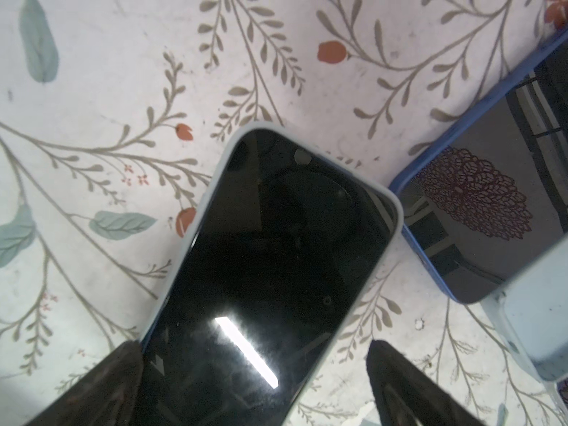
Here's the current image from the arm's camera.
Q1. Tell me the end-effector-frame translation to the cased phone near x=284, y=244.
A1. Right: 12 millimeters / up: 37 millimeters / forward: 16 millimeters.

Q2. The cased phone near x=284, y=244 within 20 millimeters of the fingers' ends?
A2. No.

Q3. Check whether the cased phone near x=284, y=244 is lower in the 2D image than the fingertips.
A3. No.

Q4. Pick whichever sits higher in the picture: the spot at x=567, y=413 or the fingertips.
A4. The fingertips.

